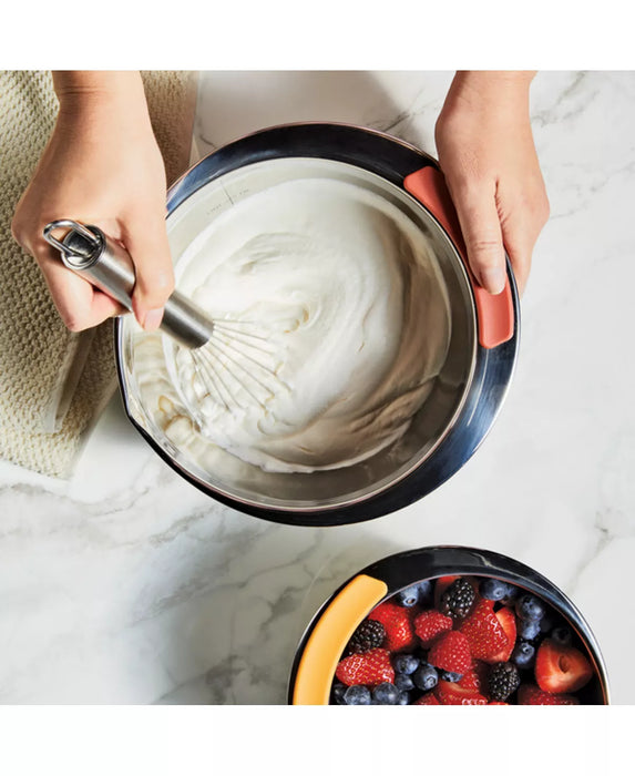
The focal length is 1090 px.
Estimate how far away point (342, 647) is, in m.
0.69
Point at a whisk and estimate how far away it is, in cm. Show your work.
Location: (183, 320)
Edge pixels: (50, 223), (276, 394)
Apparent size = √((276 − 50)² + (394 − 223)²) = 283 px
Physical size ≈ 18.9 cm
Distance from the camera = focal length × physical size ÷ apparent size = 1090 × 18.9 ÷ 283 = 72.8 cm
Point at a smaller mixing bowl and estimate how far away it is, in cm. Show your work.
Location: (408, 575)
Edge pixels: (308, 626), (567, 598)
Apparent size = √((567 − 308)² + (626 − 598)²) = 261 px
Physical size ≈ 16.5 cm
Distance from the camera = focal length × physical size ÷ apparent size = 1090 × 16.5 ÷ 261 = 68.9 cm
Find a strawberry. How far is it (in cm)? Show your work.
Location: (484, 632)
Edge pixels: (479, 601), (490, 662)
Apparent size = √((490 − 479)² + (662 − 601)²) = 62 px
Physical size ≈ 4.0 cm
Distance from the camera = focal length × physical size ÷ apparent size = 1090 × 4.0 ÷ 62 = 70.3 cm
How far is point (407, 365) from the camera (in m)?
0.72
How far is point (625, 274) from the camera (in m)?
0.79
